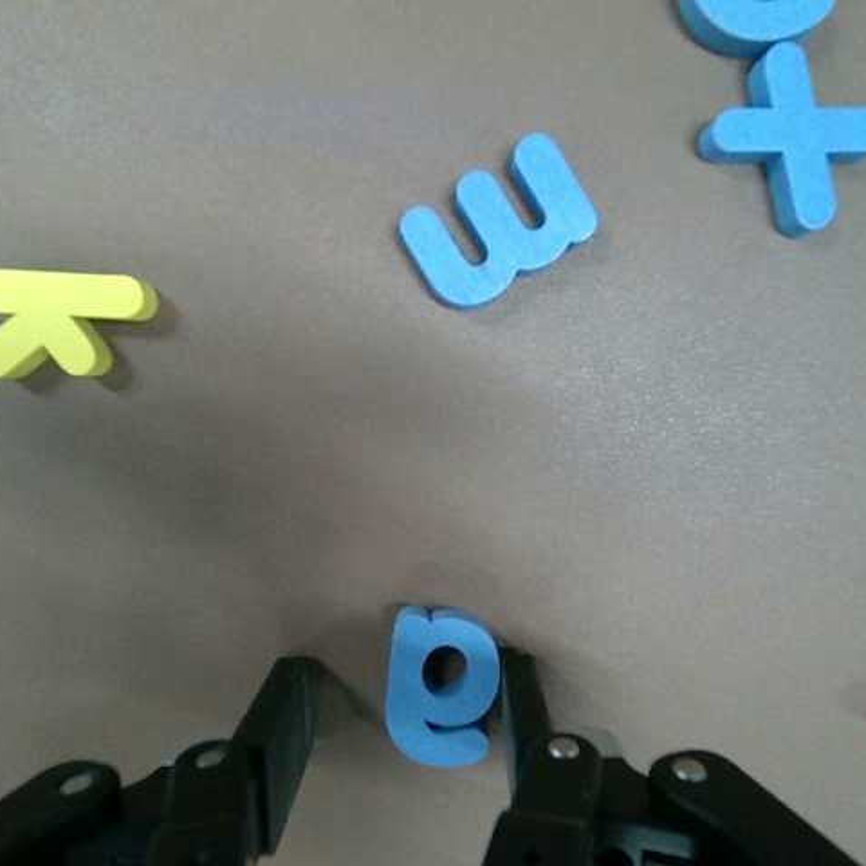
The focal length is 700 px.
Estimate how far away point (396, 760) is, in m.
0.16
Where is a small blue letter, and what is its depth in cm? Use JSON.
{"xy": [435, 722], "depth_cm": 14.7}
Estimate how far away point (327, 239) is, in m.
0.15
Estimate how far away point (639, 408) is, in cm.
15.2
